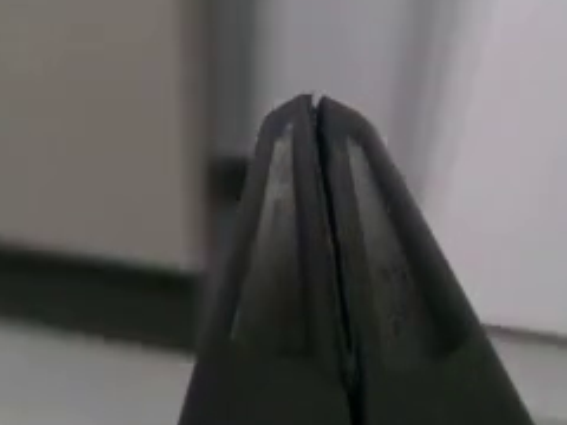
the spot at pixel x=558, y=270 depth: 54.2 centimeters
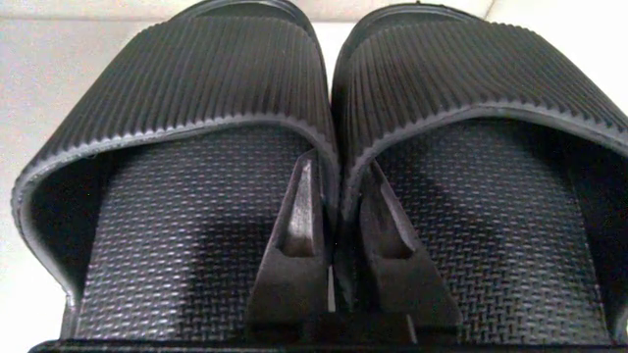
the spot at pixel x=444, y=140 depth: 12.9 centimeters
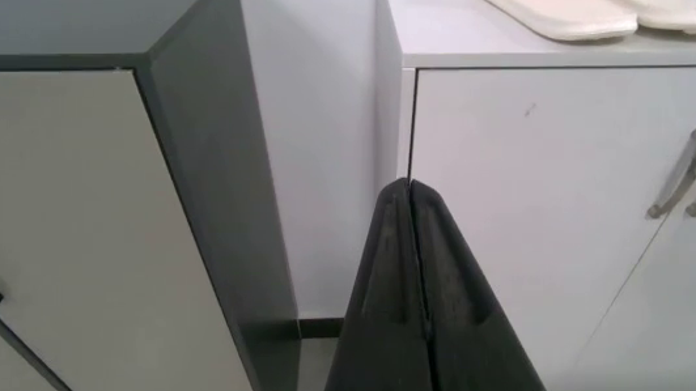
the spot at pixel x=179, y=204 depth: 28.8 centimeters
